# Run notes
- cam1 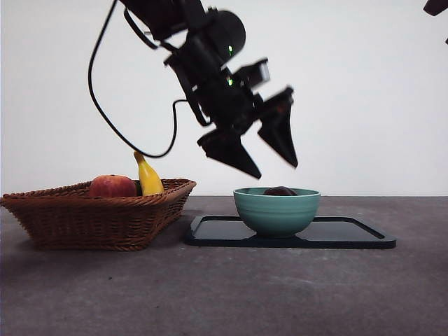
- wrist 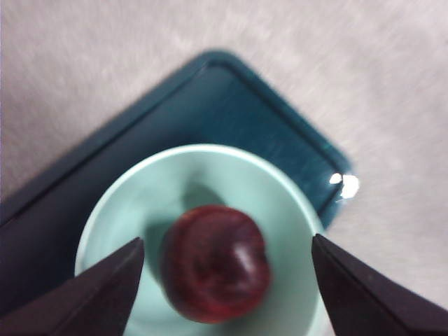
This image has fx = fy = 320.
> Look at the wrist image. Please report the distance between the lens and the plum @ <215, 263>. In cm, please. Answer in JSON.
{"value_cm": 15.7}
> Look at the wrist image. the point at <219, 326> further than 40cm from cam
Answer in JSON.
{"value": false}
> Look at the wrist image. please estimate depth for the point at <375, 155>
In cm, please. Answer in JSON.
{"value_cm": 27.9}
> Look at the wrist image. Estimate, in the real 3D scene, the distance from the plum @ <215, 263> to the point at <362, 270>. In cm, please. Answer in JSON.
{"value_cm": 8.1}
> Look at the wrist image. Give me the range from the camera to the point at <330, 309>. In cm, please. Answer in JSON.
{"value_cm": 10.6}
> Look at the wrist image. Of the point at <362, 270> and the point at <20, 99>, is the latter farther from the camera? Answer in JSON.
{"value": true}
